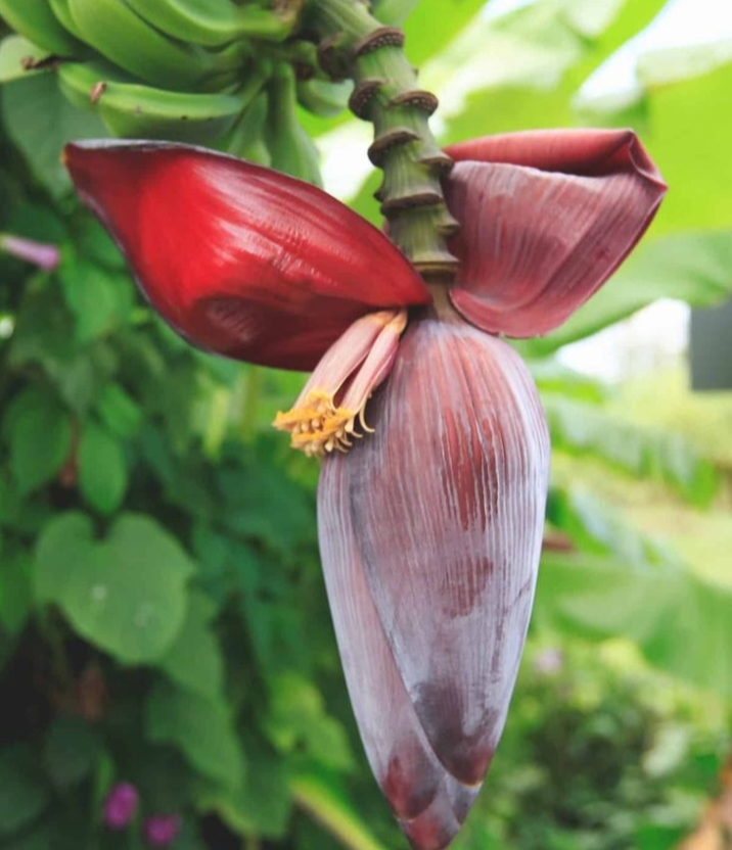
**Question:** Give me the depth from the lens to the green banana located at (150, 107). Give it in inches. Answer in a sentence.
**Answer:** Along the camera's viewing axis, the green banana located at (150, 107) is 30.5 inches out.

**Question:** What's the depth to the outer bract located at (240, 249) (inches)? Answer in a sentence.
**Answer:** The camera sees the outer bract located at (240, 249) at a depth of 27.1 inches.

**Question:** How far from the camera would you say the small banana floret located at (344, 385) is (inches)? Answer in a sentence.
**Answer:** The estimated depth of the small banana floret located at (344, 385) from the camera is 27.5 inches.

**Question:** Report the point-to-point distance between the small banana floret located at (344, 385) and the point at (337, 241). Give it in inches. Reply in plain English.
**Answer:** Straight-line distance, the small banana floret located at (344, 385) to the point at (337, 241): 2.6 inches.

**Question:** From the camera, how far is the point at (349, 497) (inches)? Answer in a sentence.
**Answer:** The z-distance from the camera to the point at (349, 497) is 27.0 inches.

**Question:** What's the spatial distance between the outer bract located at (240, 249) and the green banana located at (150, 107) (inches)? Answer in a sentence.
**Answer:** In the real scene, the outer bract located at (240, 249) and the green banana located at (150, 107) are separated by 5.1 inches, point to point.

